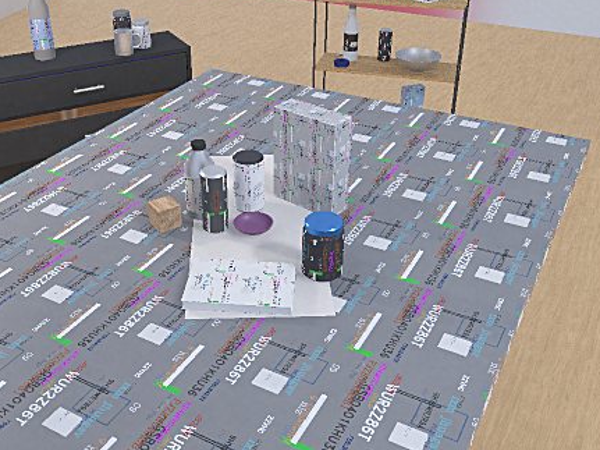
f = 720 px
(1) For this image, determine the depth of the surface at (149, 71). Use meters.
Solution: Somewhere near 2.62 m.
(2) Is the book located at (241, 287) in excess of 0.6 m from the lens? (yes/no)
Solution: Yes
(3) How far away does the block located at (164, 213) sit from the point where this was shot? Use meters.
Solution: About 1.44 m.
(4) For this image, determine the depth of the box located at (312, 156). Use meters.
Solution: It's roughly 1.47 m from the lens.
(5) Depth reading at the can located at (248, 180)? Use meters.
Solution: Roughly 1.48 m.
(6) i need the depth for the surface at (263, 311)
Use meters.
Solution: Maybe 1.24 m.
(7) Need to know how much deeper the surface at (365, 113) is than the surface at (312, 259). Use meters.
Solution: 0.70 m more distance.
